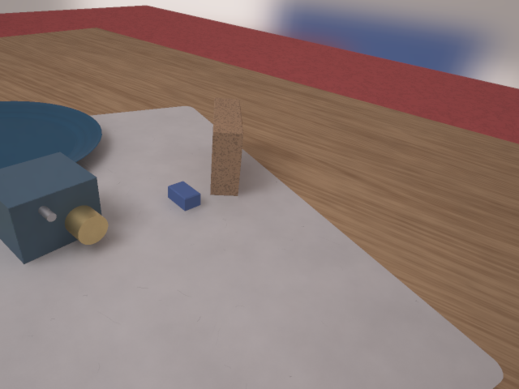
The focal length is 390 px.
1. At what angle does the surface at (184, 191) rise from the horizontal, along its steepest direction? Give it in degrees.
1
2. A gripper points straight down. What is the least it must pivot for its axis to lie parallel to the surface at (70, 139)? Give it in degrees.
88
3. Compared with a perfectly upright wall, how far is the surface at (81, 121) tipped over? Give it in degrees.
67
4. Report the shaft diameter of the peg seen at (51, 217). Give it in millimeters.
8
